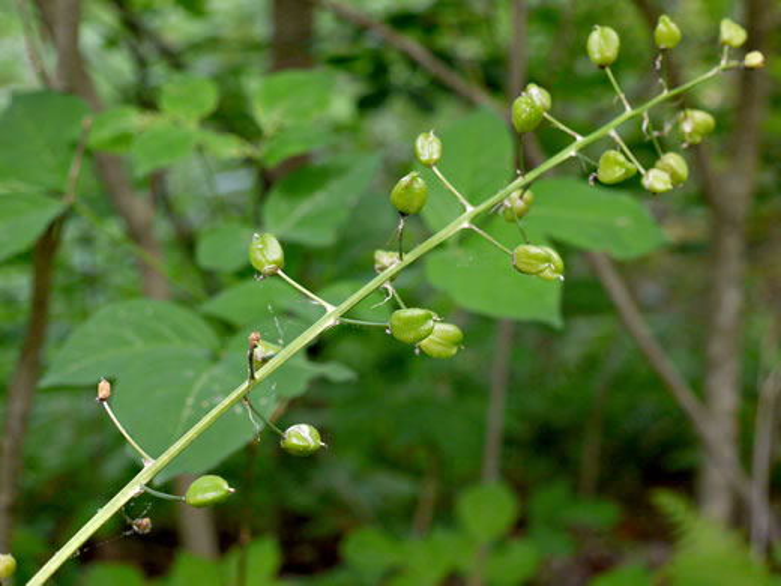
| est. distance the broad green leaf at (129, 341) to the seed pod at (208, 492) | 128 mm |
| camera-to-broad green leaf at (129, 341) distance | 319 mm |
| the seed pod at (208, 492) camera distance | 202 mm |
